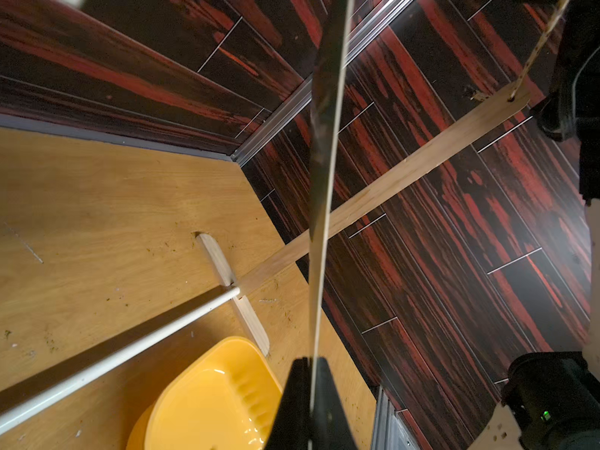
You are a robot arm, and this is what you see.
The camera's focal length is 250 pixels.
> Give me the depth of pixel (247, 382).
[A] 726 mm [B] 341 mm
B
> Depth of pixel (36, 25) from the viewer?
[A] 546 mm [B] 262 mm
B
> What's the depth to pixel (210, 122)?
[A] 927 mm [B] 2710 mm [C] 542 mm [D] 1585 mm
C
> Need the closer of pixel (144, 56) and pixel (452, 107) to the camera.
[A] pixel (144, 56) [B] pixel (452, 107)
A
